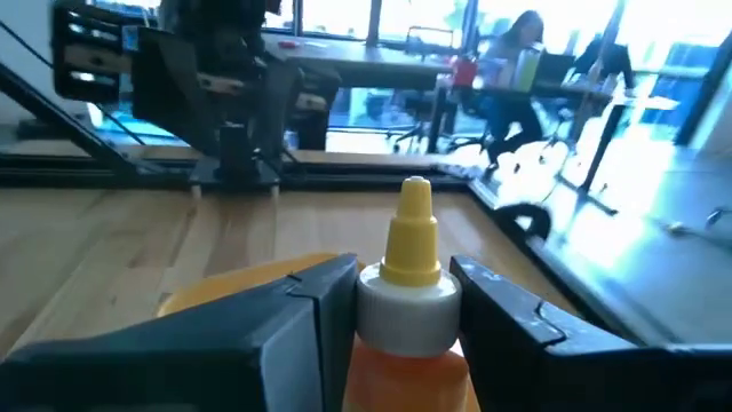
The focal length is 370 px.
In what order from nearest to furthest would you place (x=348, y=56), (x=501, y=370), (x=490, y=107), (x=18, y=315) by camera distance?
(x=501, y=370) < (x=18, y=315) < (x=348, y=56) < (x=490, y=107)

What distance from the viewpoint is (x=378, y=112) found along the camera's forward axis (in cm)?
324.9

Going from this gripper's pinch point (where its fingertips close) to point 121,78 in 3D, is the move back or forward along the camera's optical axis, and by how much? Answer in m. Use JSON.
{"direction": "forward", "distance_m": 0.120}

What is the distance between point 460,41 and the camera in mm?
3354

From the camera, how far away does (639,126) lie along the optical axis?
3.892 meters

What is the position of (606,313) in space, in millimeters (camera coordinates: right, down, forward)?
(232, 105, 364)

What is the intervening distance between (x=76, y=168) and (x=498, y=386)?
2.067 feet

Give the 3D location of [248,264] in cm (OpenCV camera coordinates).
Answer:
(-13.2, 6.2, 39.4)

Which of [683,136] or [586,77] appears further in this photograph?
[683,136]

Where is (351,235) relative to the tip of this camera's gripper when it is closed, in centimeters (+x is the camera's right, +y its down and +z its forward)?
(-3.7, 1.8, 36.2)

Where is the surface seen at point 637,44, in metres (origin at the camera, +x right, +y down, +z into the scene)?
(2.555, -1.568, 3.542)

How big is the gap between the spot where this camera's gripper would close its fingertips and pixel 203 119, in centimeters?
16.5

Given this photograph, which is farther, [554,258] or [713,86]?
[713,86]

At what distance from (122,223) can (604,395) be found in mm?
505

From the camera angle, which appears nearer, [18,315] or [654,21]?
[18,315]

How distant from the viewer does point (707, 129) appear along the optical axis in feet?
12.650

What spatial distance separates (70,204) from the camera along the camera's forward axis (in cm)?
45.8

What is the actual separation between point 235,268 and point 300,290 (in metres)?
0.348

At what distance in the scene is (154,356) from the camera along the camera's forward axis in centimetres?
3.6

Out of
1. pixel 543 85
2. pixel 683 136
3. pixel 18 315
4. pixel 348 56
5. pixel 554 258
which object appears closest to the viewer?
pixel 18 315

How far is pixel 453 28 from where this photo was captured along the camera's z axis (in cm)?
334.2

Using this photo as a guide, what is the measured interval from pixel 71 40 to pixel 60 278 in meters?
0.242

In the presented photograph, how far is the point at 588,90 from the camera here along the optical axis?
2.326 metres

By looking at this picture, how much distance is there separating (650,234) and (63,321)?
9.830 ft

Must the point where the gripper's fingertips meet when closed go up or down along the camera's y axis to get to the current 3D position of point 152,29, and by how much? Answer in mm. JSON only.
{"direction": "up", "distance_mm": 123}

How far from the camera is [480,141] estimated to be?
3.290m

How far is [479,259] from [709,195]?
156.58 inches
